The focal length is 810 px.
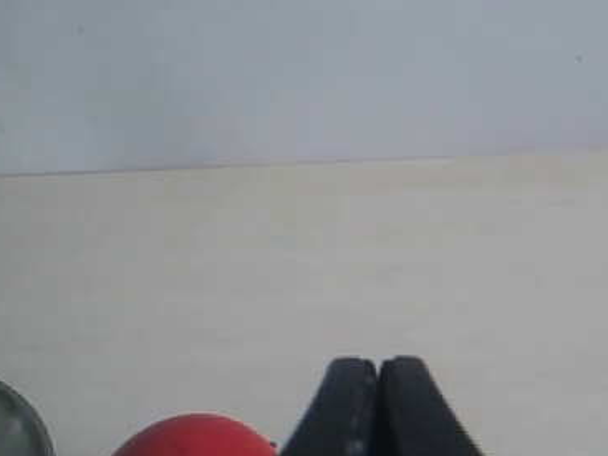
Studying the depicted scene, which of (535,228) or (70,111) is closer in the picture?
(535,228)

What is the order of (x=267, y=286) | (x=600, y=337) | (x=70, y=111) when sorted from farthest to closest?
(x=70, y=111) > (x=267, y=286) > (x=600, y=337)

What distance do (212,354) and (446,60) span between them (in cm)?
28.8

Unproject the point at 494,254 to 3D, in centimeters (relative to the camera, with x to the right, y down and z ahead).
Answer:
(13.7, 1.9, 58.0)

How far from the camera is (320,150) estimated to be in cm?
69.8

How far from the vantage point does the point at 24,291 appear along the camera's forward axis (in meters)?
0.627

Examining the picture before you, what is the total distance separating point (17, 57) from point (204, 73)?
0.491ft

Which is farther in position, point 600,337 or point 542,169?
point 542,169

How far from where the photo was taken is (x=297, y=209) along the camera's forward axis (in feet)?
2.181

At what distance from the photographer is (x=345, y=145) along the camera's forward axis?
693 mm

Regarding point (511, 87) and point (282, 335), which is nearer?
point (282, 335)

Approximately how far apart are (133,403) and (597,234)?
339 mm

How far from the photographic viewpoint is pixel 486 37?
2.021ft

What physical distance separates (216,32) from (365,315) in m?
0.255

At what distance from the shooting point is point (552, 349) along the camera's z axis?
0.497m

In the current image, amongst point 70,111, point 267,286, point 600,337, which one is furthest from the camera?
point 70,111

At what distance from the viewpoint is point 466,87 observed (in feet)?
2.114

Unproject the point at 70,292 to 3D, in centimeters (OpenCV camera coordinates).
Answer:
(-16.9, 4.6, 61.7)

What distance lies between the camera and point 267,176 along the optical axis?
2.335 ft

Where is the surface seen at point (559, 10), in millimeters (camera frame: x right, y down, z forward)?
(191, -163, 596)

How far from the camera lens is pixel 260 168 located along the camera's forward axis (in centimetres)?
72.3

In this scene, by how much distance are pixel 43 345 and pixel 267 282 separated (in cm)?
15.4

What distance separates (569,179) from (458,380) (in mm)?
237
